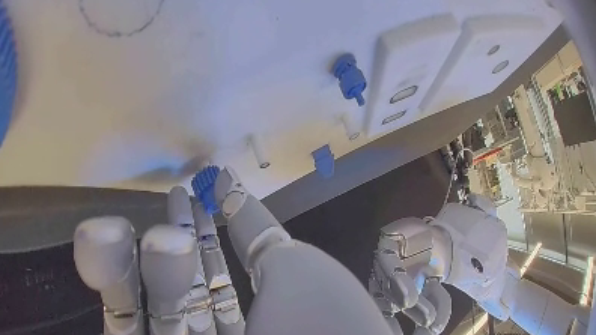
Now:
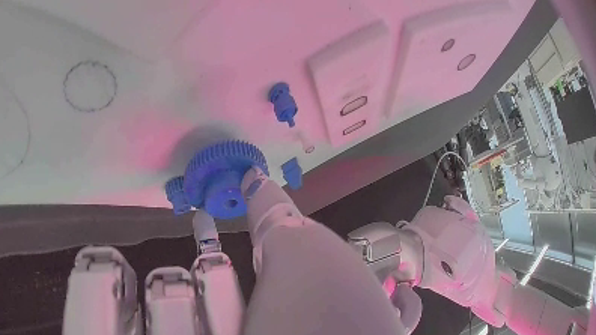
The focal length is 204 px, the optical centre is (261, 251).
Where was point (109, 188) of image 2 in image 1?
[119, 166]
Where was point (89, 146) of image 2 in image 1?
[102, 98]
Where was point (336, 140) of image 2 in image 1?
[374, 129]
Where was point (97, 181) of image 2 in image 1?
[105, 154]
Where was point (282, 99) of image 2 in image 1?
[350, 74]
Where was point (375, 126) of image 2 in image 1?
[409, 118]
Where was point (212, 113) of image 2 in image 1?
[271, 76]
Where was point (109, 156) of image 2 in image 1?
[126, 119]
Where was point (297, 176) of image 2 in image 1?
[330, 164]
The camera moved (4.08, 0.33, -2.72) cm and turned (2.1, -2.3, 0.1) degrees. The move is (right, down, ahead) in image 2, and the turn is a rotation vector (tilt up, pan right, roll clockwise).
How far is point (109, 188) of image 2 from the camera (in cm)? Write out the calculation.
Same point in image 1: (119, 166)
Lens distortion: too large to triangulate
Estimated depth ~ 13.6 cm
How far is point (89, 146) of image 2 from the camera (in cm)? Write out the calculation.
Same point in image 1: (102, 98)
Lens distortion: too large to triangulate
Estimated depth ~ 9.0 cm
